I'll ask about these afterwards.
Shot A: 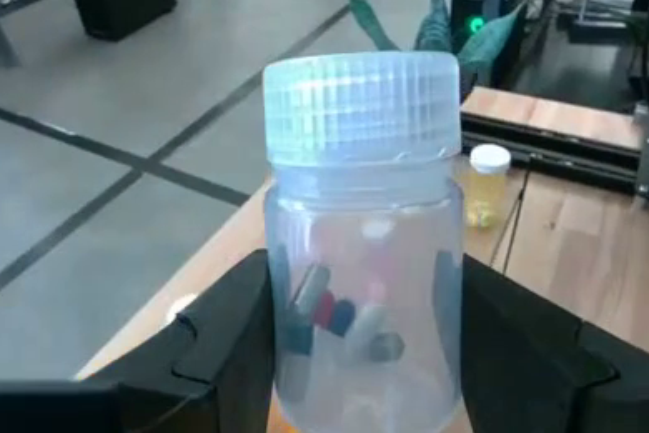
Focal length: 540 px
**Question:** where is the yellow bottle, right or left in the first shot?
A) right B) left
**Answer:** A)

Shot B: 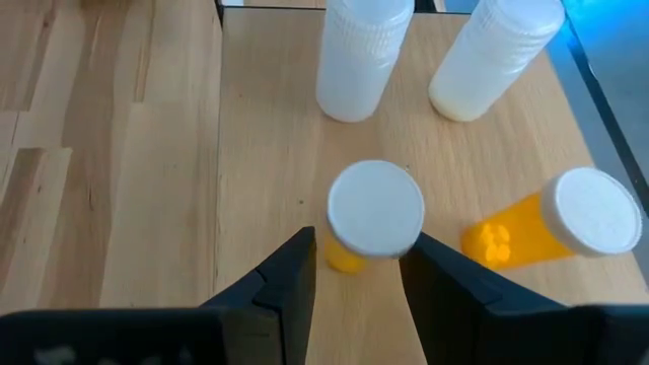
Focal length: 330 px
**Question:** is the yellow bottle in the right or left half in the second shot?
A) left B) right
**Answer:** B)

